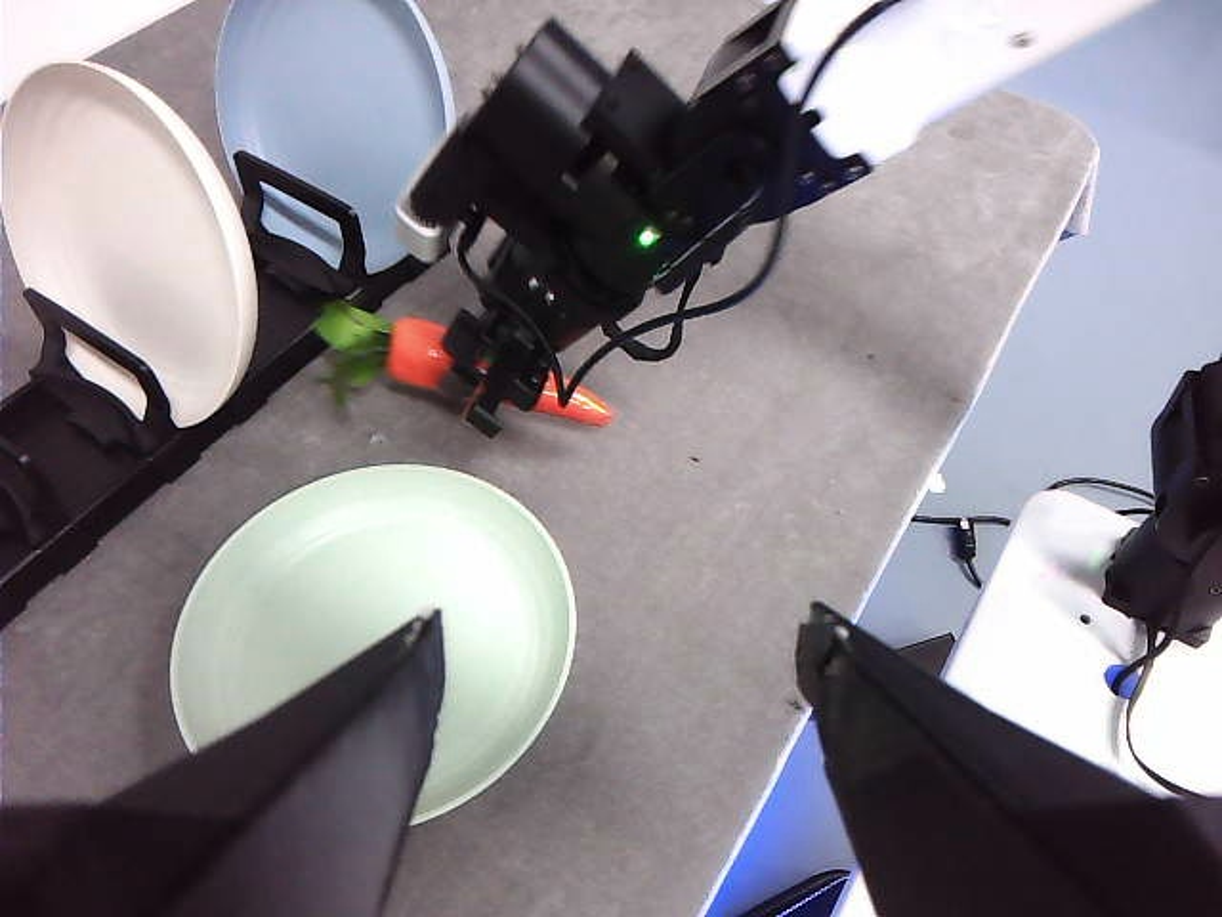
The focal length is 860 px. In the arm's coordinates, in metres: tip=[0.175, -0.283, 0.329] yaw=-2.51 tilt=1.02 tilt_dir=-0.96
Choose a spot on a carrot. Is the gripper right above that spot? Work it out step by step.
Carrot: pixel (430, 358)
Where the gripper would land: below the image
Gap right in the image ~ -0.110 m
Gap up in the image ~ 0.319 m
Image right, in the arm's axes = (cos(yaw), sin(yaw)) = (cos(-2.51), sin(-2.51)) = (-0.807, -0.590)
Image up, in the arm's axes = (-sin(yaw), cos(yaw)) = (0.590, -0.807)
Move = gap right * image right + gap up * image up = -0.110 * (-0.807, -0.590) + 0.319 * (0.590, -0.807) = (0.277, -0.193) m
Target = tip + move = (0.175, -0.283) + (0.277, -0.193) = (0.452, -0.476) m
Distance to move = sqrt(0.277**2 + (-0.193)**2) = 0.338 m
Lined up (within 0.02 m)? 0.338 >= 0.02, so no
